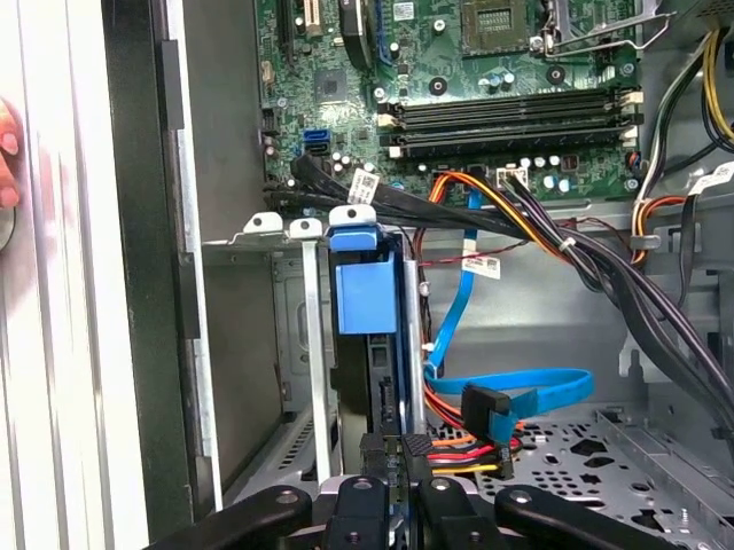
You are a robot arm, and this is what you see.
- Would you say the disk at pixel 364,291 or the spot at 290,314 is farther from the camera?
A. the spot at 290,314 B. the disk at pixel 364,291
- A
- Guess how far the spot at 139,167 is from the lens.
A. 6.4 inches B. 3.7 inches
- A
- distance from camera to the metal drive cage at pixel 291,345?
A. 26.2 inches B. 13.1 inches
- B
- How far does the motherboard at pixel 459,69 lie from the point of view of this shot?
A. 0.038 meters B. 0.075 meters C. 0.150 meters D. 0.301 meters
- D
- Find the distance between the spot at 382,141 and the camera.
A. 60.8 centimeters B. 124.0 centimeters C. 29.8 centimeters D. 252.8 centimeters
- C
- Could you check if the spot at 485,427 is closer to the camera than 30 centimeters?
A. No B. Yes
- B
